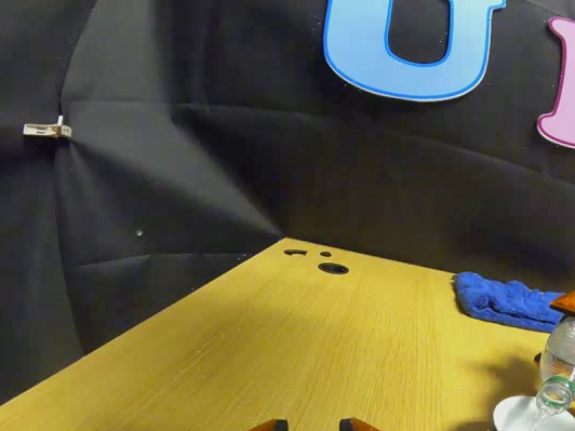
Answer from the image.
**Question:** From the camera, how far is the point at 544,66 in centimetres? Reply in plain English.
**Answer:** 43.8 centimeters or so.

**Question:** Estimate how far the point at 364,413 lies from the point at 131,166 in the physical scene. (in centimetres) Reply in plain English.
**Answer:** Estimated: 63.9 centimeters.

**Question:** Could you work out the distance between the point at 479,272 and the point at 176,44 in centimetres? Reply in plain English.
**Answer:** 82.8 centimeters or so.

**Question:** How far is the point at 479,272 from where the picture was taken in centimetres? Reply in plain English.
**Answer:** It's roughly 60.9 centimeters from the lens.

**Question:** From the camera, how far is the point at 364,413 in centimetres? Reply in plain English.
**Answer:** Around 23.1 centimeters.

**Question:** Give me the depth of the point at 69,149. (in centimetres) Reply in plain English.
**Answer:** It's 57.3 centimeters away.

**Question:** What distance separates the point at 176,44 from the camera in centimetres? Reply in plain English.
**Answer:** It's 63.8 centimeters away.

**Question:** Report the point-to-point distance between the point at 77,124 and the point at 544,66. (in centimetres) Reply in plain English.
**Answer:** Around 87.0 centimeters.

